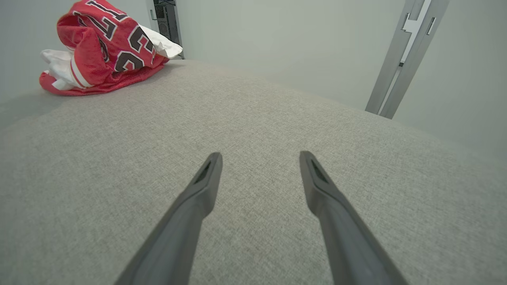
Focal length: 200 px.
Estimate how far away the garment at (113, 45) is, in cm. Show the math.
True size ≈ 14.3 cm
Edges: (83, 95), (131, 17)
Size in pixels = √((131 - 83)² + (95 - 17)²) = 92 px
Distance from the camera = focal length × true size / size in pixels = 200 × 14.3 / 92 = 31.1 cm
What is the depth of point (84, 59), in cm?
27.3
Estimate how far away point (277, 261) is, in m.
0.116
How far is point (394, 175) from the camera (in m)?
0.176
